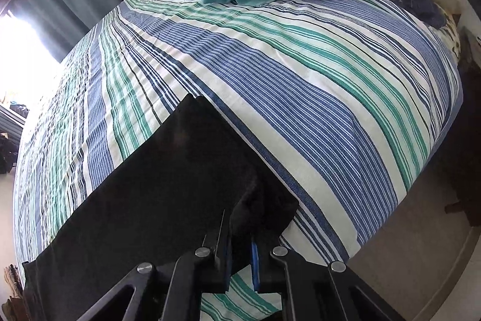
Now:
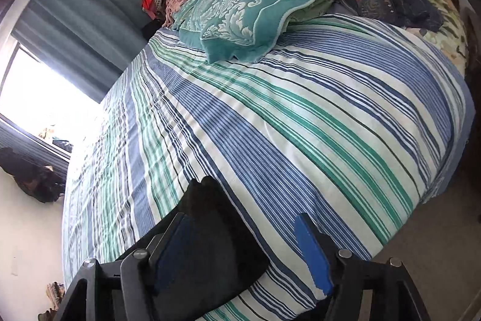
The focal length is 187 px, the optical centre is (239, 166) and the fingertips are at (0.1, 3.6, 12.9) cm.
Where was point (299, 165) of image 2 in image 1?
[329, 89]
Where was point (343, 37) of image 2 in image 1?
[357, 3]
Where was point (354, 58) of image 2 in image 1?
[369, 20]
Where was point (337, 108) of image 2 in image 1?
[360, 50]
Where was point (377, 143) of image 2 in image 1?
[400, 86]
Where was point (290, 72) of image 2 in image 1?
[303, 15]
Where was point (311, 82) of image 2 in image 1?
[329, 25]
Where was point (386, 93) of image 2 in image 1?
[402, 52]
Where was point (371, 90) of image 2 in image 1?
[389, 45]
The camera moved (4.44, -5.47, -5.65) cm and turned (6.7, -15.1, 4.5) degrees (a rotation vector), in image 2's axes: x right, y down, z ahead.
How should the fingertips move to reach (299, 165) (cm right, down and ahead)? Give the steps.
Same point in image 1: (329, 89)
Lens distortion: too large to triangulate
Estimated depth ≈ 17.3 cm
Right of the camera ≈ 5.8 cm
Down from the camera ≈ -0.1 cm
From the fingertips = (right, down, depth) − fingertips = (5.8, -0.1, 17.3) − (0.1, 3.6, 12.9) = (5.7, -3.7, 4.4) cm
Between the fingers? no
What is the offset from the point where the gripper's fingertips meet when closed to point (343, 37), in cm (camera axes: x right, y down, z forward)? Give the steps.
Same point in image 1: (357, 3)
Lens distortion: too large to triangulate
Estimated depth ≈ 18.5 cm
Right of the camera ≈ 14.6 cm
Down from the camera ≈ -18.1 cm
From the fingertips = (right, down, depth) − fingertips = (14.6, -18.1, 18.5) − (0.1, 3.6, 12.9) = (14.5, -21.7, 5.6) cm
Between the fingers? no
